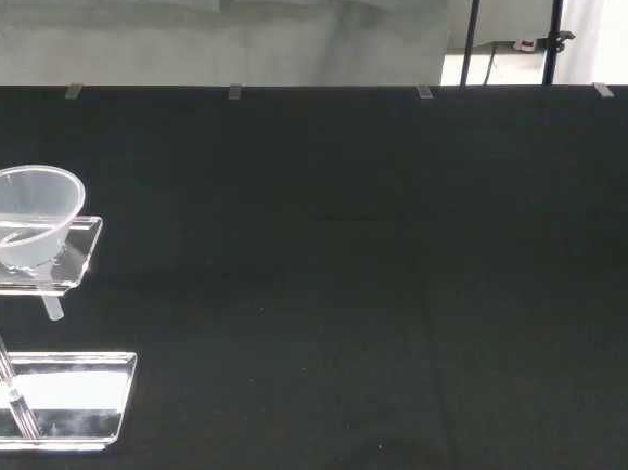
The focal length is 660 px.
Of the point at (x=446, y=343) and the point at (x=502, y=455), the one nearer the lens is the point at (x=502, y=455).
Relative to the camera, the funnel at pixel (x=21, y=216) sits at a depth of 47 cm.
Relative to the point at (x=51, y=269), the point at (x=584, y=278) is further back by 26 cm.
